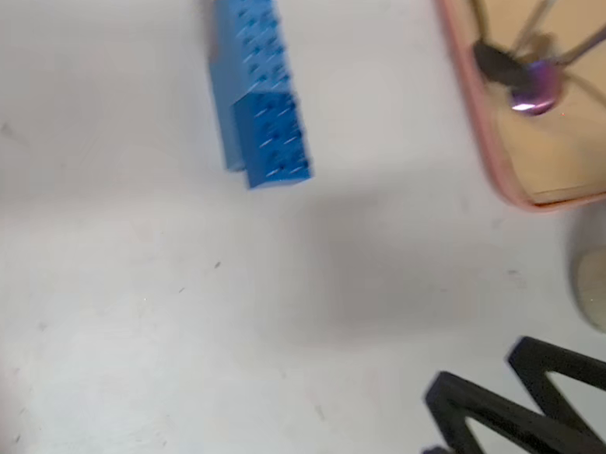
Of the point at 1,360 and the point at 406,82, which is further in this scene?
the point at 406,82

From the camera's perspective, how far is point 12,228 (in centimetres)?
23.7

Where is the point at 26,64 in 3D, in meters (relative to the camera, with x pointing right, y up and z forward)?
(-0.149, 0.083, 0.253)

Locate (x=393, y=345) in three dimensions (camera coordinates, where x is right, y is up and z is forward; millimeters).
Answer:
(51, -69, 372)

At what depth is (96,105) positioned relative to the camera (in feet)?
0.90

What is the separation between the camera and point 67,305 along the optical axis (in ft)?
0.82

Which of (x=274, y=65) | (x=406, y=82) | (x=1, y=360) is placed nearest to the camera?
(x=1, y=360)

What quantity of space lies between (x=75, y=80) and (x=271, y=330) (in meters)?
0.18

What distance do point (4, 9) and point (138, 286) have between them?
16.3cm

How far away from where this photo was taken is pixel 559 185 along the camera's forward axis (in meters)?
0.50

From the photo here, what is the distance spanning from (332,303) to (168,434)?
0.13m

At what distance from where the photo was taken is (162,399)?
0.894 feet

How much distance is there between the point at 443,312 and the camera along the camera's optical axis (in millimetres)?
404

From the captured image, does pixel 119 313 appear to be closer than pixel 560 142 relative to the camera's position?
Yes

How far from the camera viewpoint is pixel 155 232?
0.934ft

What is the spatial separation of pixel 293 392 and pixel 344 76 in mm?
205

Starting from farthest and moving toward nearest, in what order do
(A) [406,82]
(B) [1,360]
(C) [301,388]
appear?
(A) [406,82] → (C) [301,388] → (B) [1,360]

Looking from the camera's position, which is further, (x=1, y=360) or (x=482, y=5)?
(x=482, y=5)

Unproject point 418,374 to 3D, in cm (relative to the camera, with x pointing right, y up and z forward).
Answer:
(6.6, -8.6, 38.0)

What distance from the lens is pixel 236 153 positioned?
12.10 inches

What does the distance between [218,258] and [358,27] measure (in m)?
0.21

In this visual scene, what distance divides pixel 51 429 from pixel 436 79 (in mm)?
364

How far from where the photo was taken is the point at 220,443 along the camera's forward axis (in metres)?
0.29
